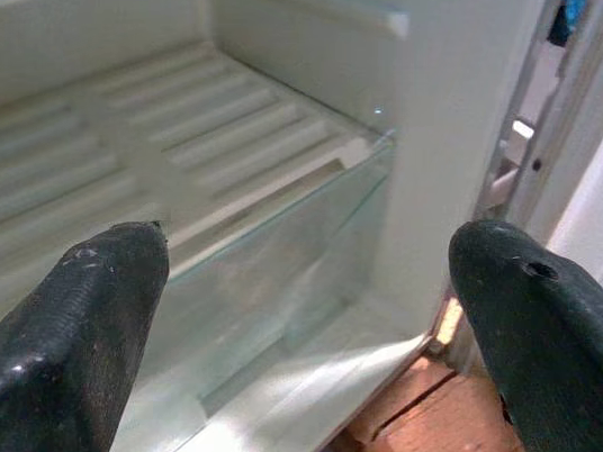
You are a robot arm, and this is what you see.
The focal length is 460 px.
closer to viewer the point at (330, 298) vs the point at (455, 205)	the point at (455, 205)
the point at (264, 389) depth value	0.477m
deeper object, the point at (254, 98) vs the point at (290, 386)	the point at (290, 386)
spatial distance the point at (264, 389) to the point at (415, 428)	0.173m
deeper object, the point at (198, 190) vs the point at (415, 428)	the point at (415, 428)
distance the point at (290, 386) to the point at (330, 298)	0.101m
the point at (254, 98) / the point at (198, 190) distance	0.127m
